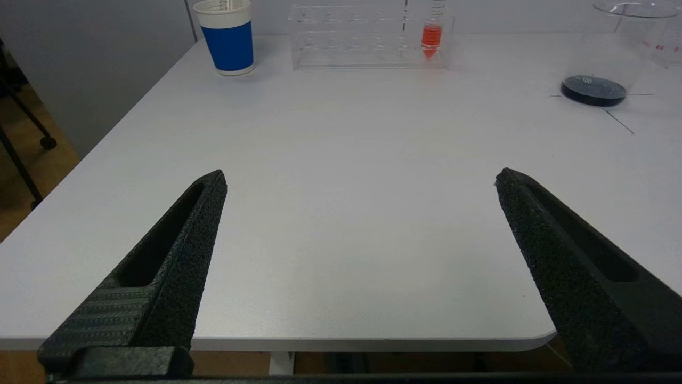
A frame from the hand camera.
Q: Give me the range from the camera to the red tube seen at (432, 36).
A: ~0.489 metres
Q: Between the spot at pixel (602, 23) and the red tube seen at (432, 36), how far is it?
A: ~0.197 metres
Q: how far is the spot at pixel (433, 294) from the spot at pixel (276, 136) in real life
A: ~0.240 metres
